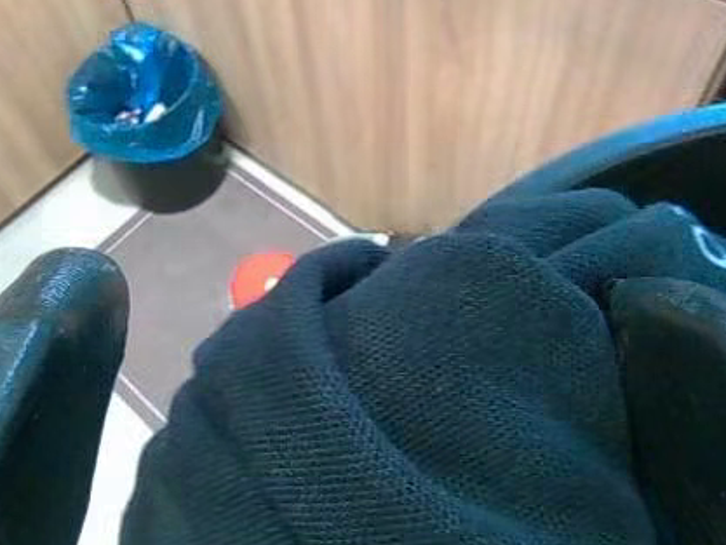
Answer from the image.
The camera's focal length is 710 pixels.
* **range to the dark garment located at (432, 420):** 86 millimeters.
* **depth to pixel (488, 477):** 84 millimeters.
* **closer one (pixel (328, 141), pixel (672, 406)):** Pixel (672, 406).
* **pixel (530, 18) vs pixel (718, 350) nearer:** Pixel (718, 350).
* **spatial distance the dark garment located at (432, 420) to pixel (498, 472):** 9 millimeters.
* **distance from camera to pixel (9, 312):** 76 millimeters.
* **distance pixel (672, 406) to pixel (530, 18):** 552 millimeters.
* **estimated depth of pixel (498, 472):** 85 millimeters.
